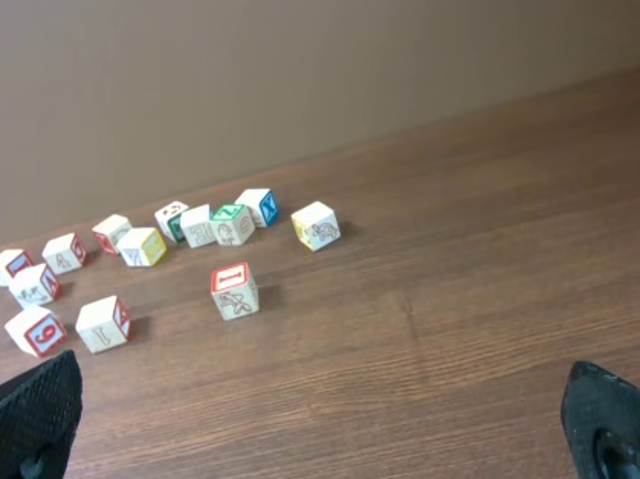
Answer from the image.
Q1. State the lateral offset of the baseball cube at (103, 327) with respect to the gripper tips. Round it. Answer in a sentence.
A1. My estimate is 18cm left.

Q2. how far left-right is the blue-marked cube at (255, 199) relative to the hand
Round it. Answer in a sentence.
A2. I'd say 7cm left.

Q3. What is the forward (approach-axis) distance from the jaw tips to the baseball cube at (103, 327)? Round it. Tell me briefly.
A3. 24cm in the pointing direction.

Q4. How far does the hand need to go straight ahead to be even with the blue-marked cube at (255, 199)? Round it. Tell me briefly.
A4. 39cm along the approach axis.

